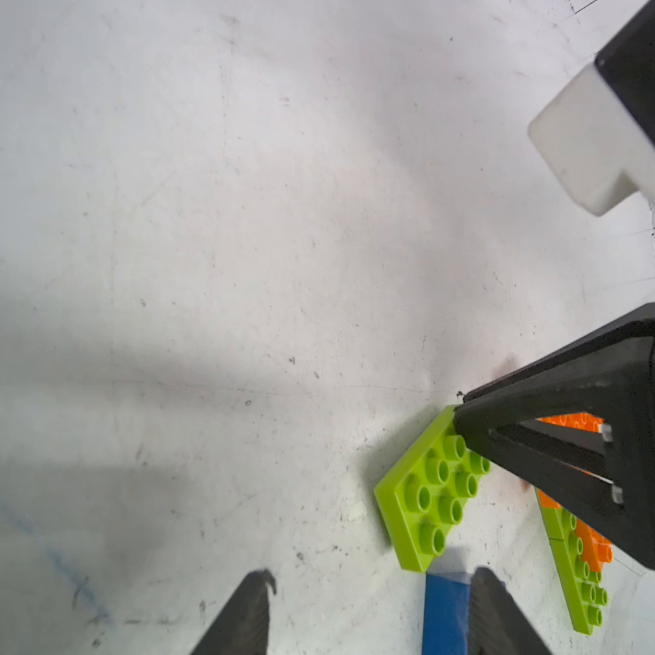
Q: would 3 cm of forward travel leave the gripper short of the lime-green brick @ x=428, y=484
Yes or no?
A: Yes
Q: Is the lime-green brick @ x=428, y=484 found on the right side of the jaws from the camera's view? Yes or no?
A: Yes
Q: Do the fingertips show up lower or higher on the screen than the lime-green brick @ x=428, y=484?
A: Lower
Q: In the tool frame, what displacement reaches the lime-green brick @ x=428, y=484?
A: Right by 3.1 cm, down by 3.1 cm, forward by 6.0 cm
